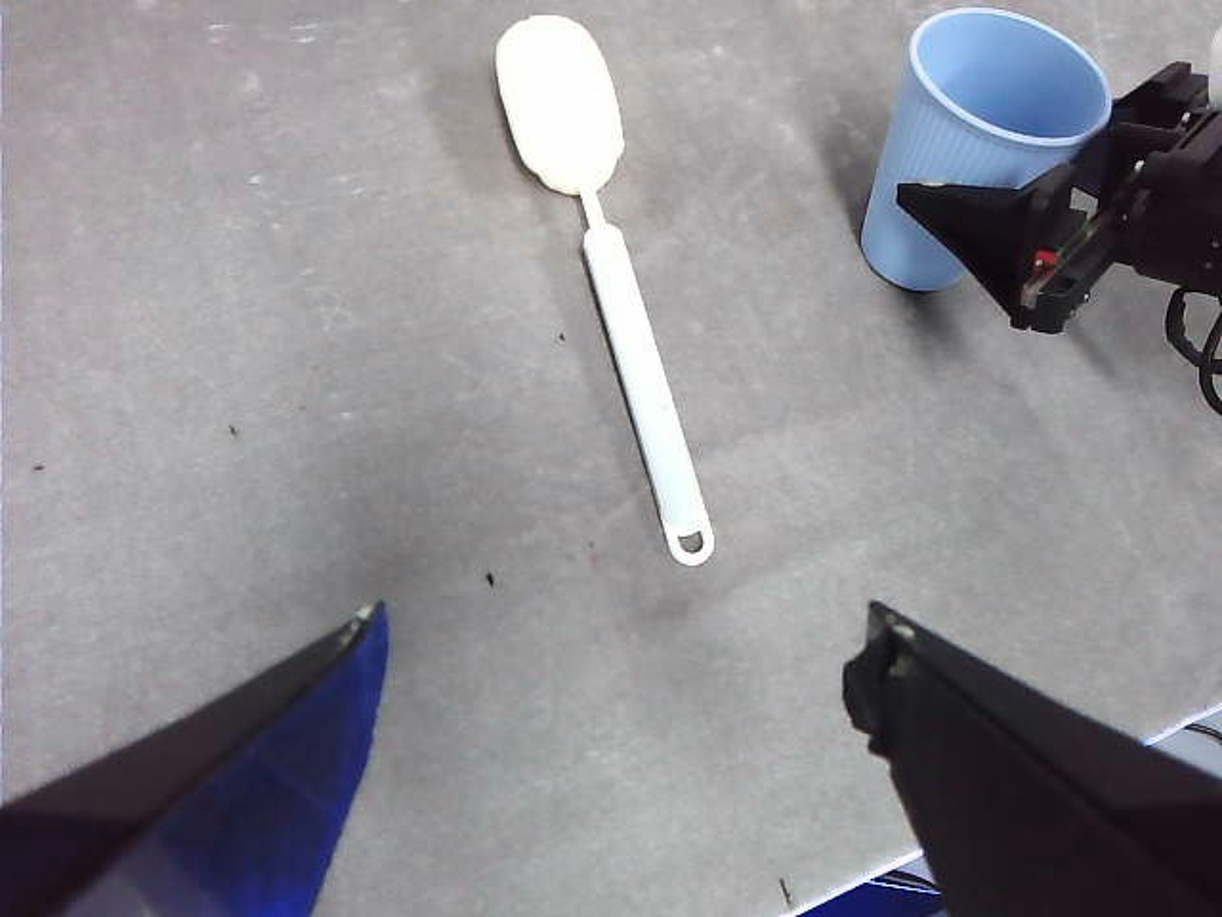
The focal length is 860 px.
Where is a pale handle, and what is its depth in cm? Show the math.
Pixel: (646, 390)
Opposite edges: (599, 224), (697, 563)
Apparent span = √((697 − 599)² + (563 − 224)²) = 353 px
True span ≈ 16.3 cm
Depth = focal length × true span / apparent span = 860 × 16.3 / 353 = 39.7 cm
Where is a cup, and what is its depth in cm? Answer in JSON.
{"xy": [999, 104], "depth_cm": 39.5}
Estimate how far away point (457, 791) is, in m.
0.31
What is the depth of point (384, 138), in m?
0.43
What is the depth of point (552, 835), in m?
0.31
